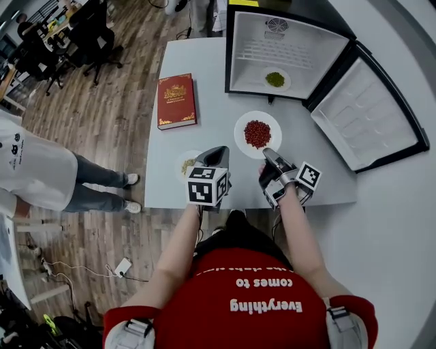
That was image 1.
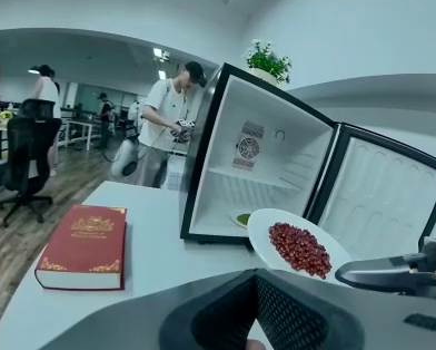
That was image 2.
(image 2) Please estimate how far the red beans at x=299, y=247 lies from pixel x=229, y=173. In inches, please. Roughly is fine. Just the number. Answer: 13
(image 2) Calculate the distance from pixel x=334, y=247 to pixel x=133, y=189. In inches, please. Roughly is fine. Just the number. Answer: 33
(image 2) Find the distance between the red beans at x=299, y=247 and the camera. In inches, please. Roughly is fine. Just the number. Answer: 7
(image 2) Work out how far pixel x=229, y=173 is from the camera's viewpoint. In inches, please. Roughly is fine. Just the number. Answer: 19
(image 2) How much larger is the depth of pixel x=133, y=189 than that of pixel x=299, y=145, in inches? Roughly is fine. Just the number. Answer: 7
